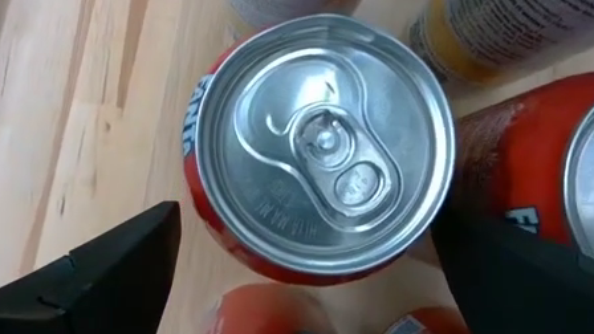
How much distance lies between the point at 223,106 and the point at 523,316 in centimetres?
6.9

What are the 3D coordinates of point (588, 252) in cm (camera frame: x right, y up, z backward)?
(6.1, -1.8, -9.4)

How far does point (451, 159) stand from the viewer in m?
0.091

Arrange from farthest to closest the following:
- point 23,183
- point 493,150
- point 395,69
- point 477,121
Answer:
point 23,183 > point 477,121 > point 493,150 > point 395,69

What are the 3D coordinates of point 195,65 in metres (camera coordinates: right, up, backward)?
(-0.086, 0.085, -0.354)

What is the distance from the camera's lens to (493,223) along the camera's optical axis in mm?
92

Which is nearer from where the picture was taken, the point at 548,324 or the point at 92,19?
the point at 548,324

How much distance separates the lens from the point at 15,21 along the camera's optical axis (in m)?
0.341

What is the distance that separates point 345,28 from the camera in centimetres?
9.3

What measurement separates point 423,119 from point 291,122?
28mm

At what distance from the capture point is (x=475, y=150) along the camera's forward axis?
12.9cm

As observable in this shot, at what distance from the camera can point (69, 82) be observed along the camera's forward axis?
343 millimetres

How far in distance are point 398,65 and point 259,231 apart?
0.046 m

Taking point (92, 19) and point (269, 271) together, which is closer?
point (269, 271)

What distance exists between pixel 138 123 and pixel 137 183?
4.9 cm

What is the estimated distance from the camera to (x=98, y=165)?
34.1cm

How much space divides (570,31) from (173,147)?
0.935 ft

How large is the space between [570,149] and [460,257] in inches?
1.35

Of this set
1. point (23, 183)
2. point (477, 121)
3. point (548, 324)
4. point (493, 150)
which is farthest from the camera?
point (23, 183)

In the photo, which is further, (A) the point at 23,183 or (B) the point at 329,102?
(A) the point at 23,183

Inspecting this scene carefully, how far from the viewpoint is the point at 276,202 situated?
8.9 centimetres

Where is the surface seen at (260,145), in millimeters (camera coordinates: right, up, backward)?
(-8, 5, -90)

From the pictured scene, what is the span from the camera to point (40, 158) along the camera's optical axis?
13.26 inches
